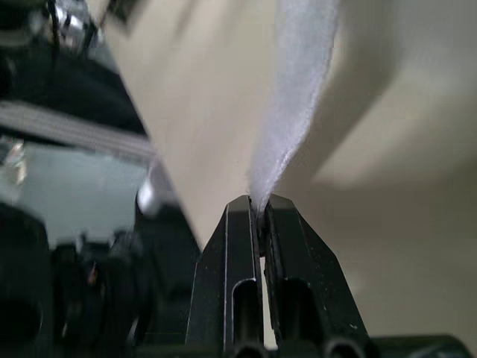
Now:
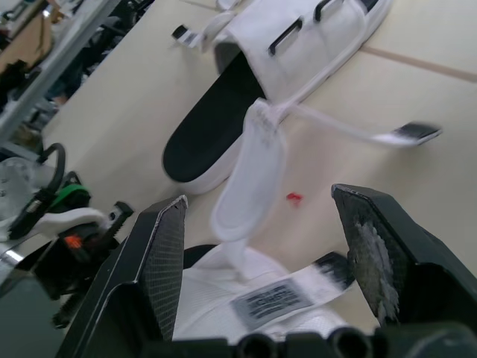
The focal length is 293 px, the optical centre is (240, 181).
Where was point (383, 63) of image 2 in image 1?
out of view
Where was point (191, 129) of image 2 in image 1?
out of view
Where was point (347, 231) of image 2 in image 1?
on the gripper
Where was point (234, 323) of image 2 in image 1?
out of view
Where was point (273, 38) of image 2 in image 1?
out of view
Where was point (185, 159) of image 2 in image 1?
out of view
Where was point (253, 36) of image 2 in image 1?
out of view
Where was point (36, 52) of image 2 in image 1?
out of view
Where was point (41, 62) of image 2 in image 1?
out of view
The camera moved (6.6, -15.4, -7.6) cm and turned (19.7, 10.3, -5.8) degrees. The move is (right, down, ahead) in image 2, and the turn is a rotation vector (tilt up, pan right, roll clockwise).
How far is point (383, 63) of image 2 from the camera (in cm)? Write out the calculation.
Match in image 1: out of view, so can't triangulate
Depth ≈ 23.5 cm
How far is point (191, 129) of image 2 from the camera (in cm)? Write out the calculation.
Match in image 1: out of view, so can't triangulate
Depth ≈ 28.8 cm
